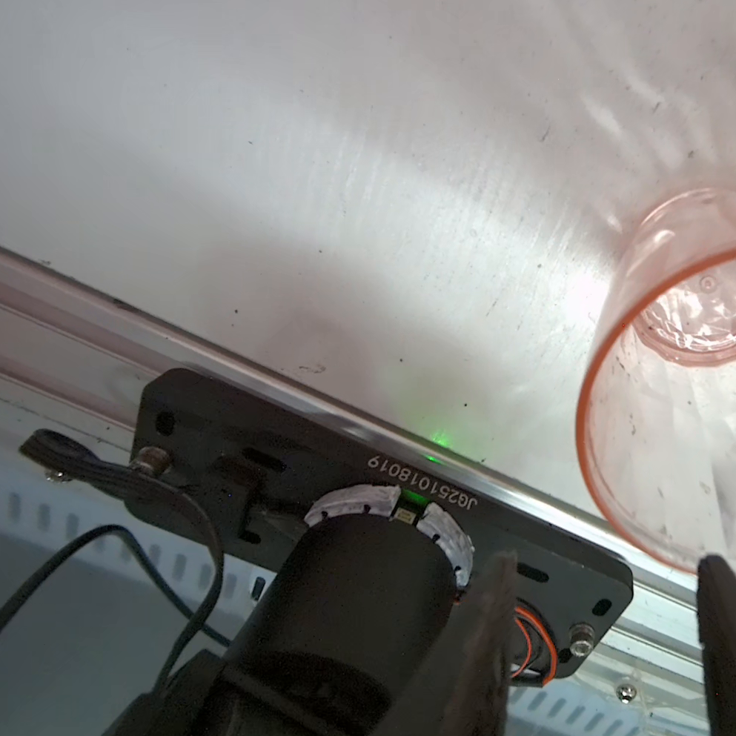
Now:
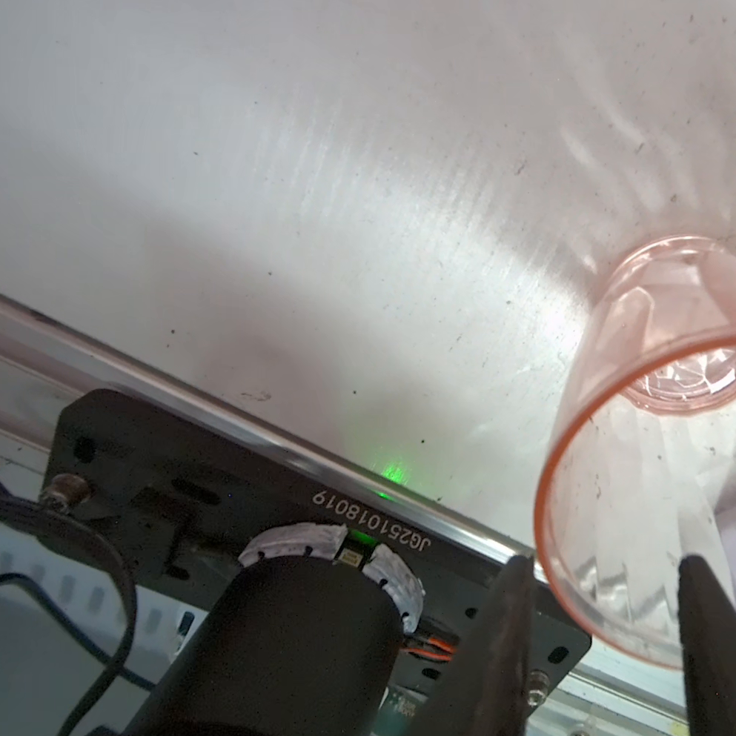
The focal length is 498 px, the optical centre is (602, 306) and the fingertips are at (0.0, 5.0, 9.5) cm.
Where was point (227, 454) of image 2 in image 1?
[288, 423]
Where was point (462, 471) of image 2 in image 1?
[503, 432]
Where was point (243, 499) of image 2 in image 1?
[305, 465]
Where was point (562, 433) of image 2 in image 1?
[592, 365]
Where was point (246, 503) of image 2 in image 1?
[308, 470]
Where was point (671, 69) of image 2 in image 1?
[683, 28]
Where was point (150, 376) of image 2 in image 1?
[218, 355]
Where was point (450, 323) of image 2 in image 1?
[486, 289]
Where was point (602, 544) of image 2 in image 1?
[640, 475]
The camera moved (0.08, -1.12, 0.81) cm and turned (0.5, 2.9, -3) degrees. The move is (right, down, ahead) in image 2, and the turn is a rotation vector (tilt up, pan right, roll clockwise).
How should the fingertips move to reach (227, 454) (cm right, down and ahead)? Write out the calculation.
Match in image 1: (288, 423)
Lens distortion: small
Without the rotation = (288, 423) rotated by (-0.5, -2.9, 3) degrees = (245, 414)
Parallax in y = 414 − 454 = -40 px
Pixels from centre = 414 − 306 = 108 px
Depth = (focal length × move down − pixels from centre × move ahead) ÷ parallax = (498 × (-1.12) − 108 × 0.81) ÷ (-40) = (-557.76 − 87.48) ÷ (-40) = -645.24 ÷ (-40) = 16.1 cm
Right of the camera ≈ -12.2 cm
Down from the camera ≈ 4.5 cm
Offset = (right, down, depth) − fingertips = (-12.2, 4.5, 16.1) − (0.0, 5.0, 9.5) = (-12.2, -0.5, 6.6) cm
Would closing now pinch that exact spot? no
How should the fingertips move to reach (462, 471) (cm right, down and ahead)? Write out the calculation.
Match in image 1: (503, 432)
Lens distortion: small
Without the rotation = (503, 432) rotated by (-0.5, -2.9, 3) degrees = (470, 432)
Parallax in y = 432 − 471 = -39 px
Pixels from centre = 432 − 306 = 126 px
Depth = (focal length × move down − pixels from centre × move ahead) ÷ parallax = (498 × (-1.12) − 126 × 0.81) ÷ (-39) = (-557.76 − 102.06) ÷ (-39) = -659.82 ÷ (-39) = 16.9 cm
Right of the camera ≈ -4.8 cm
Down from the camera ≈ 5.2 cm
Offset = (right, down, depth) − fingertips = (-4.8, 5.2, 16.9) − (0.0, 5.0, 9.5) = (-4.8, 0.2, 7.4) cm
Would closing now pinch that exact spot? no
